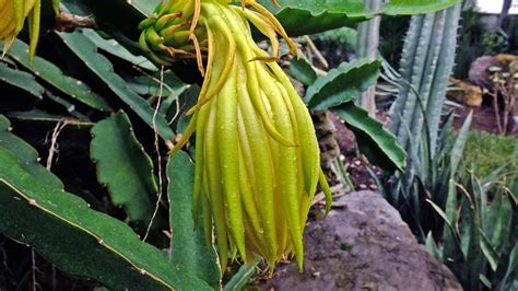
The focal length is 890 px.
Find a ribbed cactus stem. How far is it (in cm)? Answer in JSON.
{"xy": [424, 78], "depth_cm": 316.4}
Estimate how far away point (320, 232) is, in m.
2.15
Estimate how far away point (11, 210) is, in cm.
124.2
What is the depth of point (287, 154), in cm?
118.7
